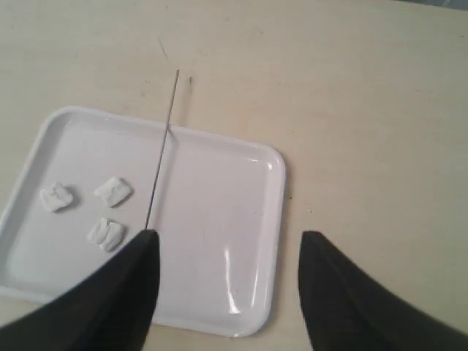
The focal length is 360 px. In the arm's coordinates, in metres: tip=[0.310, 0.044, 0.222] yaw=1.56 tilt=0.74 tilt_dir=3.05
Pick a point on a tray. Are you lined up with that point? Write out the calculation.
Tray: at (215, 217)
Where the gripper would land if lowered straight down: (207, 288)
Offset right in the picture ≈ 0.005 m
Offset up in the picture ≈ 0.070 m
Picture right, in the arm's axes = (cos(yaw), sin(yaw)) = (cos(1.56), sin(1.56)) = (0.011, 1.000)
Picture up, in the arm's axes = (-sin(yaw), cos(yaw)) = (-1.000, 0.011)
Move = offset right * picture right + offset up * picture up = 0.005 * (0.011, 1.000) + 0.070 * (-1.000, 0.011) = (-0.070, 0.006) m
Target = tip + move = (0.310, 0.044) + (-0.070, 0.006) = (0.240, 0.050) m
Distance to move = sqrt((-0.070)^2 + 0.006^2) = 0.070 m
Lined up (within 0.02 m)? 0.070 >= 0.02, so no
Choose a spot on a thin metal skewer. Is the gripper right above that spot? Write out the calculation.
Thin metal skewer: at (170, 112)
Where the gripper would land if lowered straight down: (207, 288)
Offset right in the picture ≈ -0.051 m
Offset up in the picture ≈ 0.194 m
Picture right, in the arm's axes = (cos(yaw), sin(yaw)) = (cos(1.56), sin(1.56)) = (0.011, 1.000)
Picture up, in the arm's axes = (-sin(yaw), cos(yaw)) = (-1.000, 0.011)
Move = offset right * picture right + offset up * picture up = -0.051 * (0.011, 1.000) + 0.194 * (-1.000, 0.011) = (-0.195, -0.049) m
Target = tip + move = (0.310, 0.044) + (-0.195, -0.049) = (0.115, -0.005) m
Distance to move = sqrt((-0.195)^2 + (-0.049)^2) = 0.201 m
Lined up (within 0.02 m)? 0.201 >= 0.02, so no
